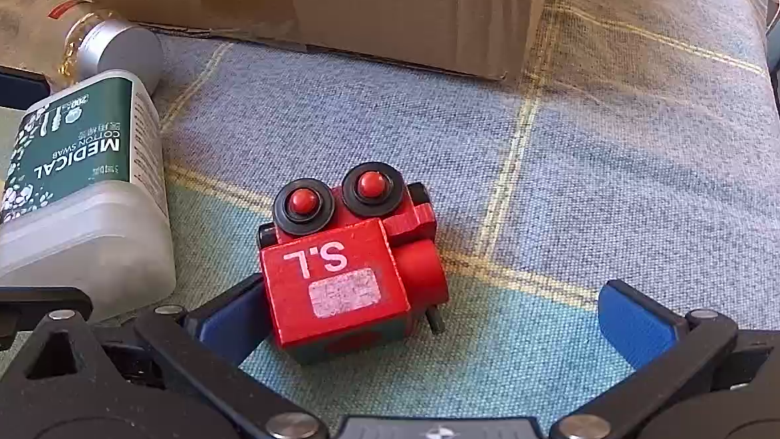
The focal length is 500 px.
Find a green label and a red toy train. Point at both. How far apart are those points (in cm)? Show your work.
Green label: pixel (74, 142), depth: about 13.3 cm
Red toy train: pixel (350, 263), depth: about 12.7 cm
Gap in the image plane: about 10.5 cm
Depth gap = 13.3 - 12.7 = 0.6 cm
Straight-line distance = sqrt(gap in the image plane^2 + depth gap^2) = sqrt(10.5^2 + 0.6^2) = 10.5 cm
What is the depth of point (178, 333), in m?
0.08
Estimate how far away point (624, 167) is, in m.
0.18
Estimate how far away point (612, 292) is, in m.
0.13
